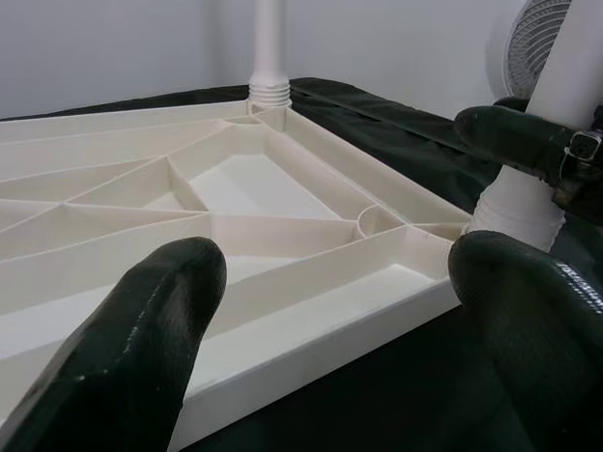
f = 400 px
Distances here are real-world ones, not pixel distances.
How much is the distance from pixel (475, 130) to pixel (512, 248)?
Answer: 15.2 cm
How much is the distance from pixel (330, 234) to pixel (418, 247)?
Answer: 5.6 cm
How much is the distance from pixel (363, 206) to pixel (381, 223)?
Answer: 2.3 cm
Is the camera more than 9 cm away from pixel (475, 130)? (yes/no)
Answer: yes
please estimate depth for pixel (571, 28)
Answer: 19.3 cm
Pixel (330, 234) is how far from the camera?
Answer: 25.5 cm
